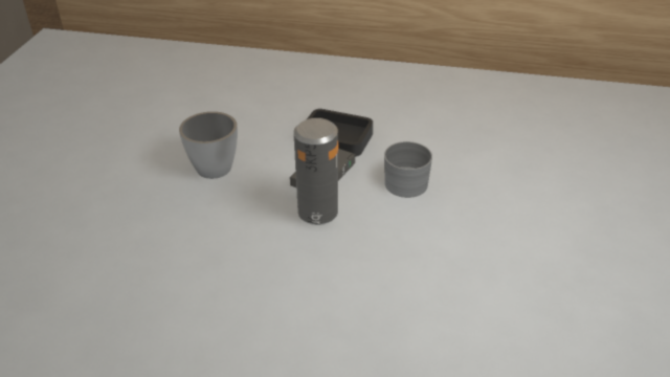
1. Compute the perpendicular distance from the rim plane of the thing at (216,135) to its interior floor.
6.8 cm
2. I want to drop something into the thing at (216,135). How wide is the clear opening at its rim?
7.1 cm
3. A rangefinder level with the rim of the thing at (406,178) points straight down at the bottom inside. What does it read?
4.1 cm
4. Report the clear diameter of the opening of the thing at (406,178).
6.1 cm
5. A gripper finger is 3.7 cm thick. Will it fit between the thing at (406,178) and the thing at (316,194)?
yes
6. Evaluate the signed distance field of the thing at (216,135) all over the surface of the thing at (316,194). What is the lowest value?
11.5 cm
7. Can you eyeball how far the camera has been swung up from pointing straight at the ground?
52 degrees
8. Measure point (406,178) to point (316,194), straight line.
13.1 cm
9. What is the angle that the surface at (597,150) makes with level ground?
0 degrees
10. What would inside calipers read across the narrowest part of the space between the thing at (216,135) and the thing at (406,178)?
20.3 cm
